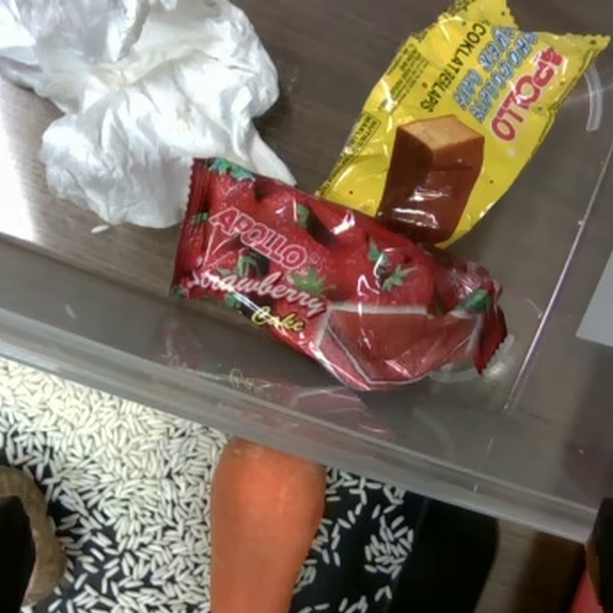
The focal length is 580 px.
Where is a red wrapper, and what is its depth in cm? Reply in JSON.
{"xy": [376, 303], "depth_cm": 18.6}
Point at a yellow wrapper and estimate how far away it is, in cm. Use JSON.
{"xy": [480, 79], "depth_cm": 18.6}
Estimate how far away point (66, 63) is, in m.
0.159
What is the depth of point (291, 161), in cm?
21.2
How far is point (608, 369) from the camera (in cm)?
24.7
